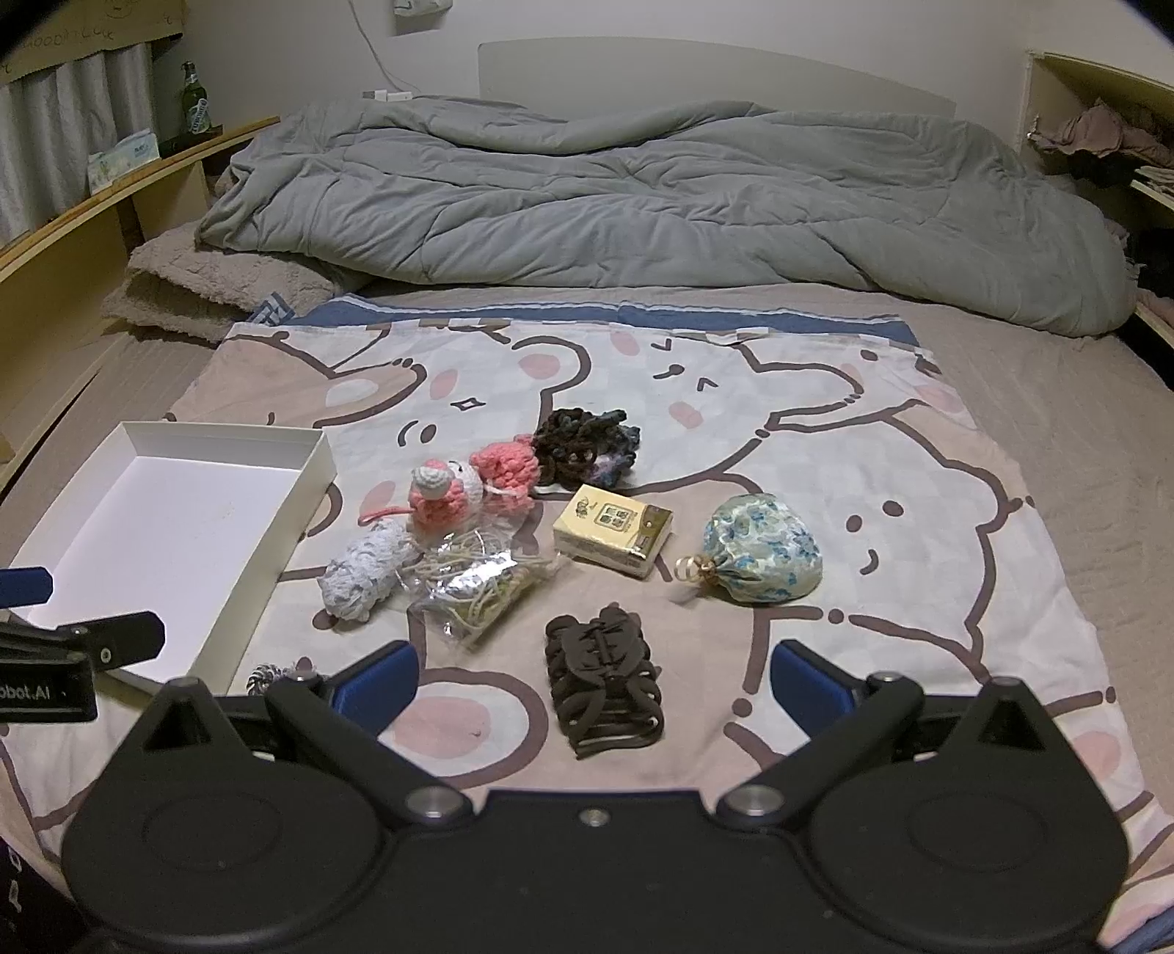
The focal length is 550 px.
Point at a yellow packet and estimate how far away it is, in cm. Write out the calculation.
Pixel: (613, 540)
Endpoints: (560, 515), (662, 547)
Apparent span = sqrt((662 - 560)^2 + (547 - 515)^2) = 107 px
Physical span: about 7.7 cm
Distance from the camera = focal length * physical span / apparent span = 550 * 7.7 / 107 = 39.6 cm
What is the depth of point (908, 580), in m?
0.37
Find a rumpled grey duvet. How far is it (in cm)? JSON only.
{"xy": [661, 206], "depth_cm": 75.5}
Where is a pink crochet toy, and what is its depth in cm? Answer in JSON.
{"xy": [470, 489], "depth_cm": 38.5}
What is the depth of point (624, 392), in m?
0.55
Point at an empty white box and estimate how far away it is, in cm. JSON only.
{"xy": [162, 529], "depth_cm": 40.9}
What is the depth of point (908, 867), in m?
0.04
